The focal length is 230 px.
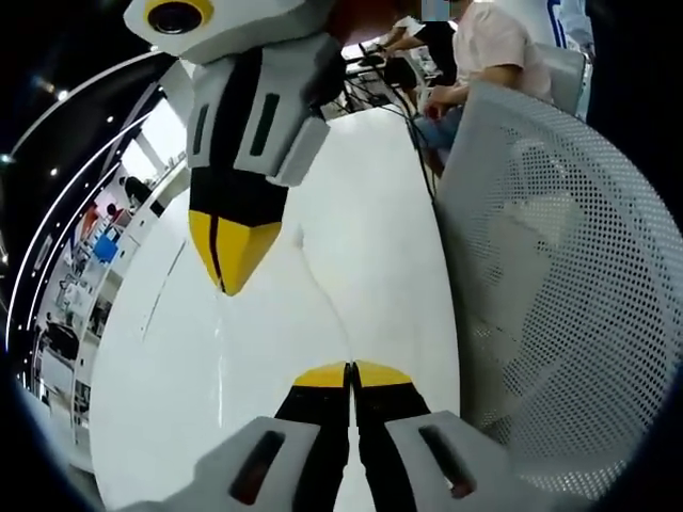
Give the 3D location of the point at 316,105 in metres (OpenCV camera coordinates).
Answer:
(-0.013, -0.061, 0.076)

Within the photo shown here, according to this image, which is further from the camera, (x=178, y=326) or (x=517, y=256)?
(x=178, y=326)

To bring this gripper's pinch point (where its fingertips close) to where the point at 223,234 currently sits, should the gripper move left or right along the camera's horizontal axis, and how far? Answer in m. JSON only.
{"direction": "left", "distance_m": 0.056}

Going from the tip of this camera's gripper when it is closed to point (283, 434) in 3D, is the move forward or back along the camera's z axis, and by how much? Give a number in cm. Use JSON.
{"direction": "back", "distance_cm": 7.6}

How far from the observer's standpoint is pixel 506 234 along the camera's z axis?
14.5 cm

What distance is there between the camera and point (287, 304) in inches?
9.93

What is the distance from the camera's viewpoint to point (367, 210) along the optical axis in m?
0.30

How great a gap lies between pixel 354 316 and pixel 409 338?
5.8 centimetres

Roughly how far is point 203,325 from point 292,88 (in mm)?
337

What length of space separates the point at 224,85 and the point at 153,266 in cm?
72.9

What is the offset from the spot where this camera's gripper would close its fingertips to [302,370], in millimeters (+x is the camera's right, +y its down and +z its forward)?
(-41, 59, 72)

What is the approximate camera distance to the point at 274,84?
6.5cm

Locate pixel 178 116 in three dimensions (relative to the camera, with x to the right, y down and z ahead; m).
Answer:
(-3.462, -2.879, 2.950)

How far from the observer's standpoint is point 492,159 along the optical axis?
15.3 cm

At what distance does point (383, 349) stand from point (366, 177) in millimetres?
271

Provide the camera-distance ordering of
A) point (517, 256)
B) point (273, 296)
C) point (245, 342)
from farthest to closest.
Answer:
1. point (273, 296)
2. point (245, 342)
3. point (517, 256)

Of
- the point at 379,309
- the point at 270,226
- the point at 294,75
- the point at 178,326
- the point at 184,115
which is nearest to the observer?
the point at 294,75

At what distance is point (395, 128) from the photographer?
0.45 m

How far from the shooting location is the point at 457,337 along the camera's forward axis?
168 millimetres

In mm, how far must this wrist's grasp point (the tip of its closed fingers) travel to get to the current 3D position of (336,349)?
83

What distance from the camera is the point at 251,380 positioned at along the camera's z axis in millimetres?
205

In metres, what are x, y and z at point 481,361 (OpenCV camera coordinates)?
(0.110, 0.085, 0.148)

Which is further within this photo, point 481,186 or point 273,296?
point 273,296

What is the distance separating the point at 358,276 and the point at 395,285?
0.141ft

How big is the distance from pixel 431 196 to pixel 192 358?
0.41 meters

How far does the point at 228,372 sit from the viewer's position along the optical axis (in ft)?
0.71

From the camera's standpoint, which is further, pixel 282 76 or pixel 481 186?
pixel 481 186
